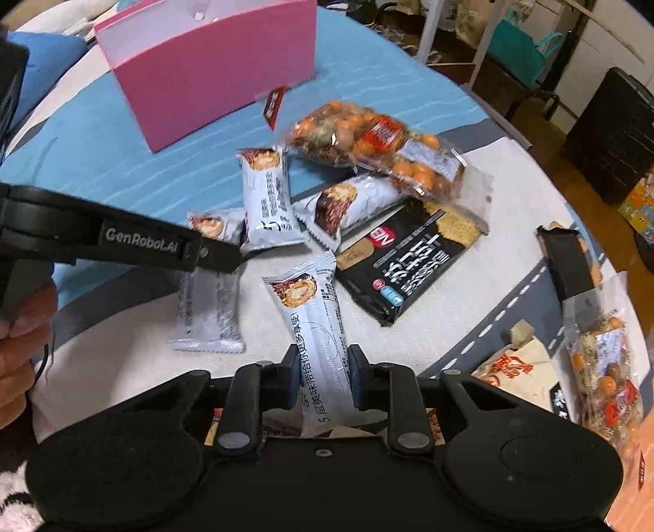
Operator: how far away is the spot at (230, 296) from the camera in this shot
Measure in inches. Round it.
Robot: 7 inches
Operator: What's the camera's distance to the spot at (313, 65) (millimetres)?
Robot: 280 millimetres
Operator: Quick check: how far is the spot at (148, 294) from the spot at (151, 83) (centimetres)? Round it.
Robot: 18 centimetres
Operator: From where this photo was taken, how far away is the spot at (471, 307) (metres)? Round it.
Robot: 0.19 metres
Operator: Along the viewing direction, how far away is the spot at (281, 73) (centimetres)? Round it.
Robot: 27 centimetres
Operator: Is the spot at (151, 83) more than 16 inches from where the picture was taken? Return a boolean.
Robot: False
